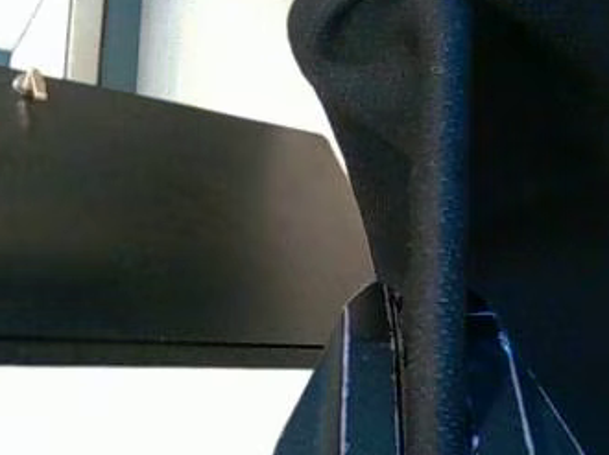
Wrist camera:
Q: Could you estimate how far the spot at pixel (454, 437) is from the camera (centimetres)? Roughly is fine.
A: It's about 7 cm away.
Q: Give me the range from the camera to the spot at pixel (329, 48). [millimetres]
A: Depth: 103 mm.
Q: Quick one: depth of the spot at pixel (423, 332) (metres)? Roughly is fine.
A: Maybe 0.08 m.
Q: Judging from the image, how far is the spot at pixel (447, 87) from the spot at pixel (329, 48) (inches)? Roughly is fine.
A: Just about 1 in.
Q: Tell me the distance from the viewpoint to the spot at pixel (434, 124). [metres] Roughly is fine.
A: 0.08 m or so.
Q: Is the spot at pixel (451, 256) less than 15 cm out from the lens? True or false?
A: True.
